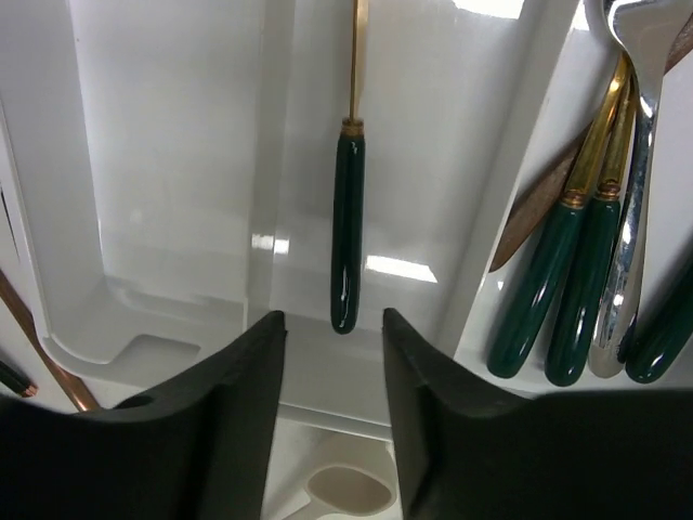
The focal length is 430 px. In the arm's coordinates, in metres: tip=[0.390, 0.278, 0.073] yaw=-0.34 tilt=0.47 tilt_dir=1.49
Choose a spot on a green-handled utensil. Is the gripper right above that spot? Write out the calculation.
Green-handled utensil: pixel (347, 232)
Going straight down, the gripper lands at: (344, 284)
Offset right in the image: about 0.001 m
Offset up in the image: about 0.022 m
Image right, in the arm's axes = (cos(yaw), sin(yaw)) = (cos(-0.34), sin(-0.34)) = (0.943, -0.333)
Image up, in the arm's axes = (-sin(yaw), cos(yaw)) = (0.333, 0.943)
Move = offset right * image right + offset up * image up = 0.001 * (0.943, -0.333) + 0.022 * (0.333, 0.943) = (0.008, 0.020) m
New position = tip + move = (0.390, 0.278) + (0.008, 0.020) = (0.398, 0.298) m
Distance to move = sqrt(0.008^2 + 0.020^2) = 0.022 m
Lined up (within 0.02 m)? 0.022 >= 0.02, so no
